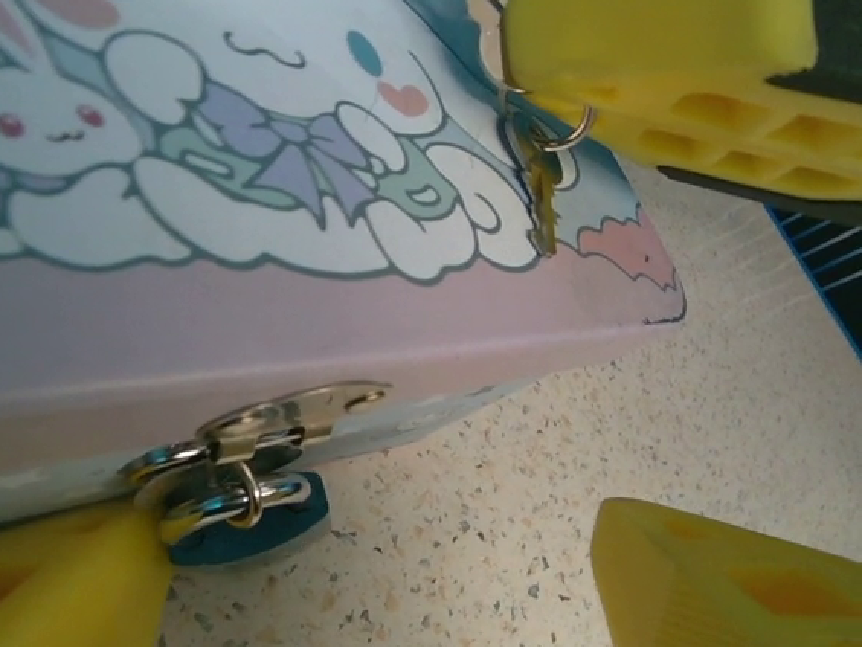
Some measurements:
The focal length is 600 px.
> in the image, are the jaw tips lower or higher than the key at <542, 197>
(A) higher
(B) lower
(B)
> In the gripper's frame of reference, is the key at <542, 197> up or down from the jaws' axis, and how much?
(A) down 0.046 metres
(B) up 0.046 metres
(B)
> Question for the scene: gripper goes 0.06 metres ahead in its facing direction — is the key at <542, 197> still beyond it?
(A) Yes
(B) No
(B)
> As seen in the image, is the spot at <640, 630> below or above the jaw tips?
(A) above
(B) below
(B)
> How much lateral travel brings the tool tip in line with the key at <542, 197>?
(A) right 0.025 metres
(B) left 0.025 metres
(A)
